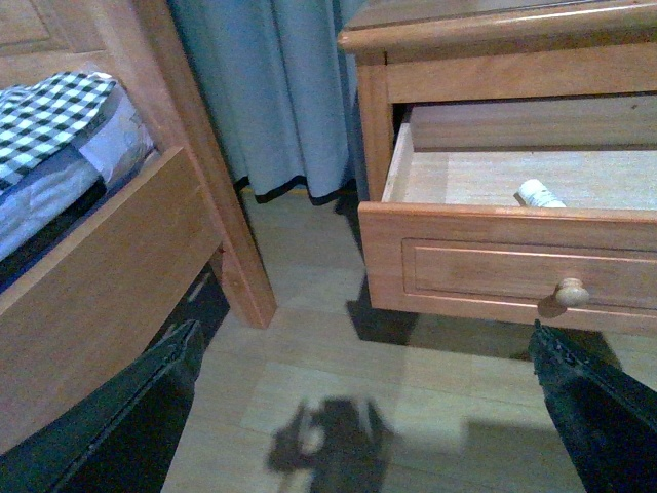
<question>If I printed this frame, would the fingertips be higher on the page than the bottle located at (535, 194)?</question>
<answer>no</answer>
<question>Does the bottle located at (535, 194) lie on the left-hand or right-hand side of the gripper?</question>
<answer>right</answer>
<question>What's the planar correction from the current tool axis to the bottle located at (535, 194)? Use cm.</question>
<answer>right 22.0 cm, down 10.0 cm</answer>
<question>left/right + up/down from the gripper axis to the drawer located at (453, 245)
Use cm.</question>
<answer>right 10.2 cm, down 10.6 cm</answer>
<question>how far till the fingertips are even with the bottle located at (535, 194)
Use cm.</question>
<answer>34.3 cm</answer>
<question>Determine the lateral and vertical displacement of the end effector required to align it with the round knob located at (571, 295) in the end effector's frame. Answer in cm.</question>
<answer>right 19.5 cm, down 13.2 cm</answer>
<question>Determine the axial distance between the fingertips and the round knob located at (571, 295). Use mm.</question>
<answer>200 mm</answer>
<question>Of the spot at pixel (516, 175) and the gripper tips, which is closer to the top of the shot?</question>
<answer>the spot at pixel (516, 175)</answer>
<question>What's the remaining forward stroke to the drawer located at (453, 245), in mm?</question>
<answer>238 mm</answer>
